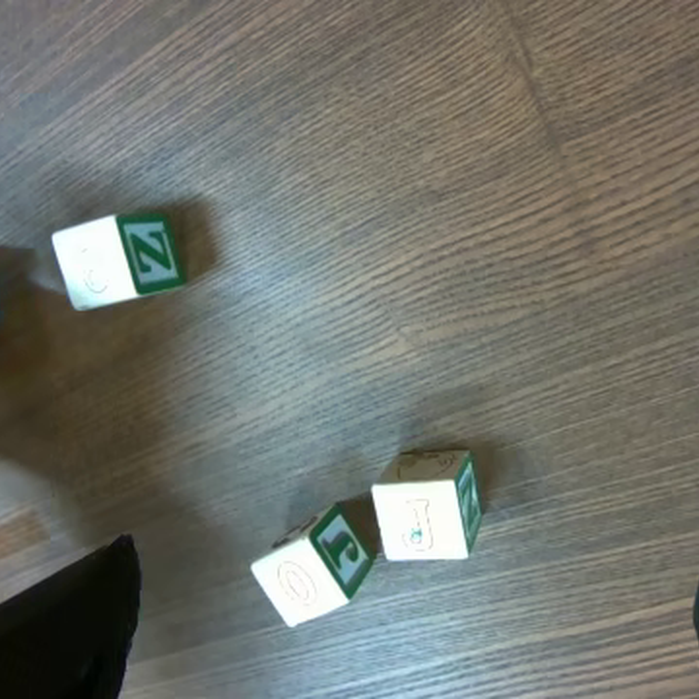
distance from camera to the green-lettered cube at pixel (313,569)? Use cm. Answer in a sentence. The range from the camera to the green-lettered cube at pixel (313,569) is 22.9 cm.
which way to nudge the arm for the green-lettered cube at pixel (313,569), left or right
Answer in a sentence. To grasp the green-lettered cube at pixel (313,569), the jaws have to slide left.
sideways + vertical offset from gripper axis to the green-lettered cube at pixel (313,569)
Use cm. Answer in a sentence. The in-plane displacement from the gripper axis to the green-lettered cube at pixel (313,569) amounts to 3.8 cm to the left and 9.8 cm down.
